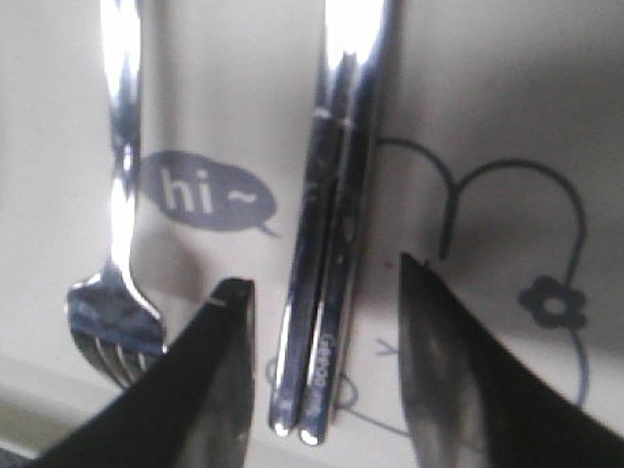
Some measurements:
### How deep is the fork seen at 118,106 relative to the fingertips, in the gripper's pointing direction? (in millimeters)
30 mm along the approach axis.

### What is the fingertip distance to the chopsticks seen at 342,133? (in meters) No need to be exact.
I'd put it at 0.03 m.

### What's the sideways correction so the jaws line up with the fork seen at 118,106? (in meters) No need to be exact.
About 0.04 m left.

